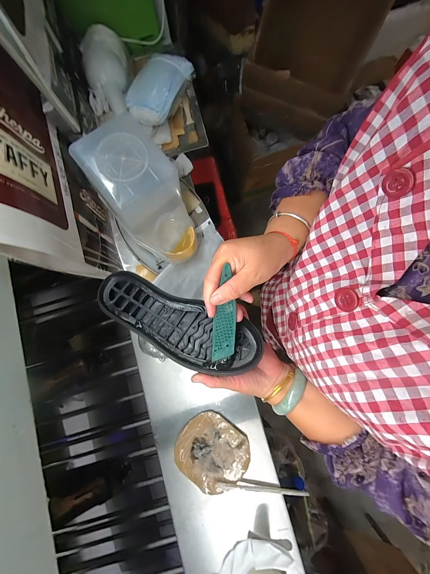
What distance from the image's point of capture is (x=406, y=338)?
18.2cm

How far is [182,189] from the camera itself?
1.843 feet

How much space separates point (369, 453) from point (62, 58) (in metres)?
0.820

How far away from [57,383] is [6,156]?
46.1cm

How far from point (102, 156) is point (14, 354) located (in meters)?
0.332

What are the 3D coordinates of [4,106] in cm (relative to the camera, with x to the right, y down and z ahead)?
(-30.7, -26.4, 32.9)

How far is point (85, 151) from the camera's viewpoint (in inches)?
15.31

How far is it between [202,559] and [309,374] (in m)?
0.539

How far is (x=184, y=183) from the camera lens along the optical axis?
1.833 feet

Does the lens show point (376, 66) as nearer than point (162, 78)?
No

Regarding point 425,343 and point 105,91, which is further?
point 105,91

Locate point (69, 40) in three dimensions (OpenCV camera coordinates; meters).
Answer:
(-0.330, -0.559, 0.510)

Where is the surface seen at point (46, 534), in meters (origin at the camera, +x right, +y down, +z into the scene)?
(-0.183, 0.269, 0.245)

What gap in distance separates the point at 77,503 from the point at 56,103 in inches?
31.06

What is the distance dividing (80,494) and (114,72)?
0.940 m

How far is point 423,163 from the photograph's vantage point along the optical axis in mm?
181

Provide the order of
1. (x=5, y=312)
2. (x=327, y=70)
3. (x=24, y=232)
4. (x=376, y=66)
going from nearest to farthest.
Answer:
1. (x=5, y=312)
2. (x=24, y=232)
3. (x=327, y=70)
4. (x=376, y=66)

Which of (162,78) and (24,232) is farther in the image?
(162,78)

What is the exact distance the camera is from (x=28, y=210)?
309 millimetres

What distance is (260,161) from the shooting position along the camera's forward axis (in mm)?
912

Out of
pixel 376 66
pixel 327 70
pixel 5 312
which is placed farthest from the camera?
pixel 376 66

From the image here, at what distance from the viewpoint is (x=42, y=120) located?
39.9 cm

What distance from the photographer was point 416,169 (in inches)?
7.21
